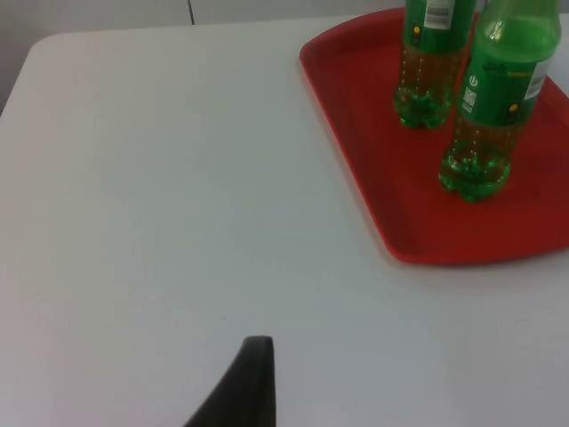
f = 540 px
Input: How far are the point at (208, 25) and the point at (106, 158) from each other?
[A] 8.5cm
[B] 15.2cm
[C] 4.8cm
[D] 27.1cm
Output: [D]
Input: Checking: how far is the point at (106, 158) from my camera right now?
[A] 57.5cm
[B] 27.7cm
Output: [A]
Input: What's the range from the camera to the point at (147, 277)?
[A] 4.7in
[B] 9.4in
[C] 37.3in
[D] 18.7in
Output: [D]
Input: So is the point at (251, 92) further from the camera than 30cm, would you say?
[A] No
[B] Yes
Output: [B]
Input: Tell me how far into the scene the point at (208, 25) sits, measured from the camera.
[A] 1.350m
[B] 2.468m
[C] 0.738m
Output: [C]
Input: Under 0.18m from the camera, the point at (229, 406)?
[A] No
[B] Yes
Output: [B]
